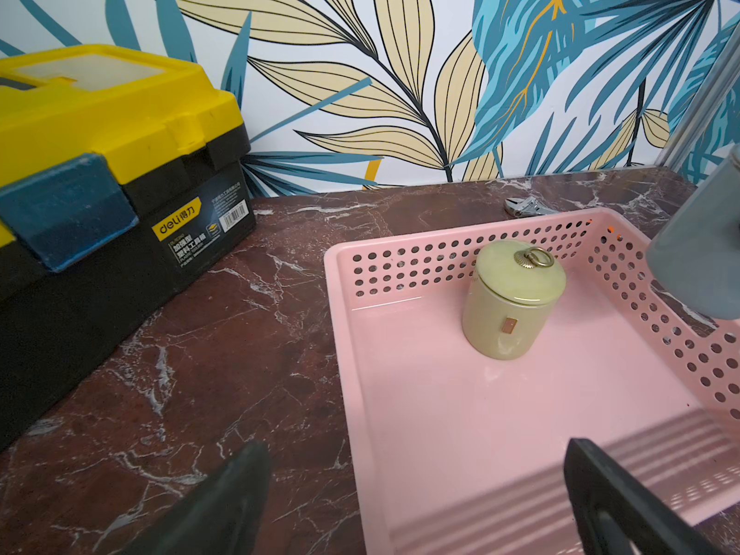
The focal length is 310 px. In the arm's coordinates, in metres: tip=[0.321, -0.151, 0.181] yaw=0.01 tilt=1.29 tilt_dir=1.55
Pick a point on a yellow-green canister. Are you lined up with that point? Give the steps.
Yellow-green canister: at (508, 308)
Going straight down, the gripper lands at: (388, 551)
Gap right in the picture ≈ 0.089 m
Gap up in the picture ≈ 0.140 m
Picture right, in the arm's axes = (cos(yaw), sin(yaw)) = (cos(0.01), sin(0.01)) = (1.000, 0.010)
Picture up, in the arm's axes = (-sin(yaw), cos(yaw)) = (-0.010, 1.000)
Move = gap right × picture right + gap up × picture up = 0.089 × (1.000, 0.010) + 0.140 × (-0.010, 1.000) = (0.088, 0.141) m
New position = tip + move = (0.321, -0.151) + (0.088, 0.141) = (0.409, -0.010) m
Distance to move = √(0.088² + 0.141²) = 0.166 m
Lined up (within 0.02 m)? 0.166 ≥ 0.02, so no
